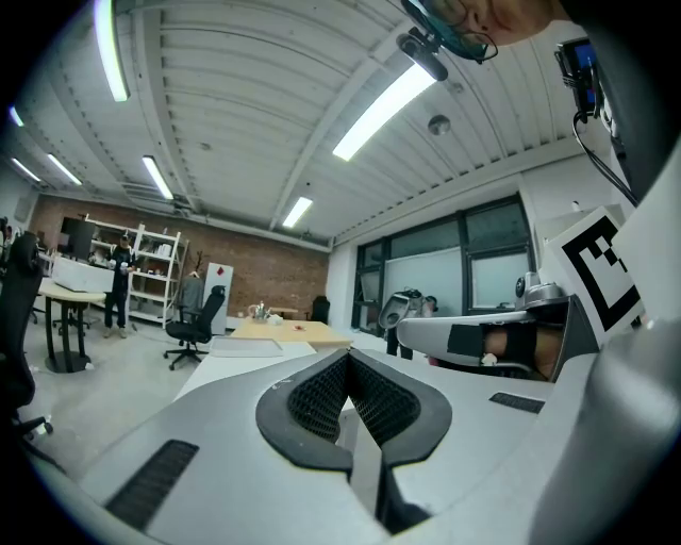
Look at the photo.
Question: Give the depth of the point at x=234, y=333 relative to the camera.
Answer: 1.00 m

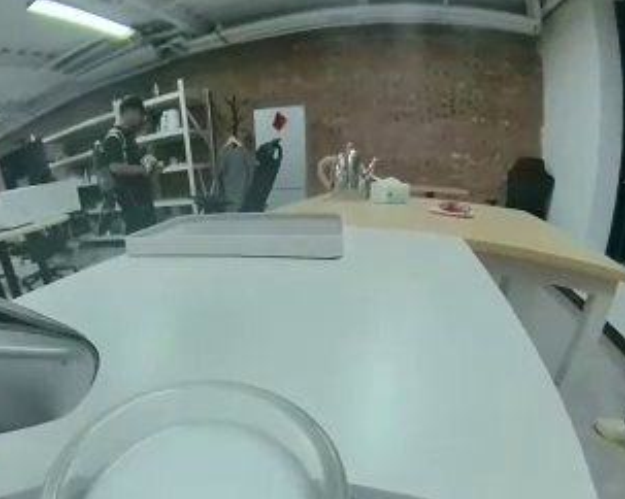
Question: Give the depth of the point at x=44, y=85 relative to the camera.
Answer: 3.75 m

